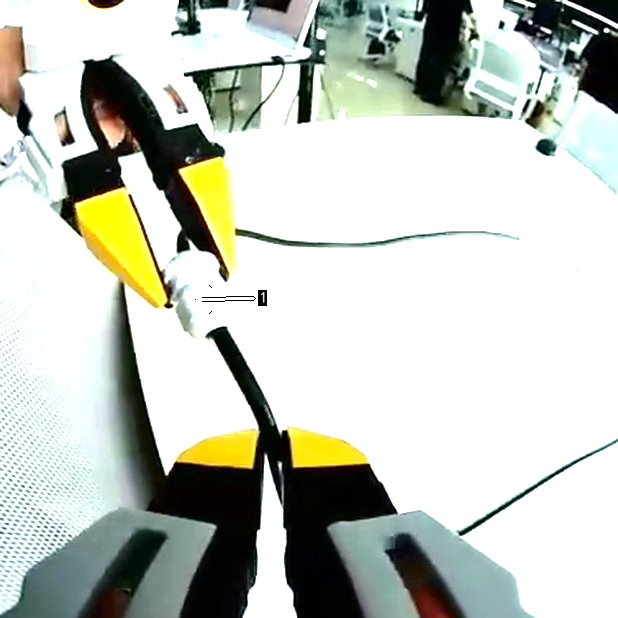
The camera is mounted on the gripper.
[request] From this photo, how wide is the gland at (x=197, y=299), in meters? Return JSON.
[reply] {"value_m": 0.022}
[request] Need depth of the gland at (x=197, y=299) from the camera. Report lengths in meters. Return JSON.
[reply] {"value_m": 0.121}
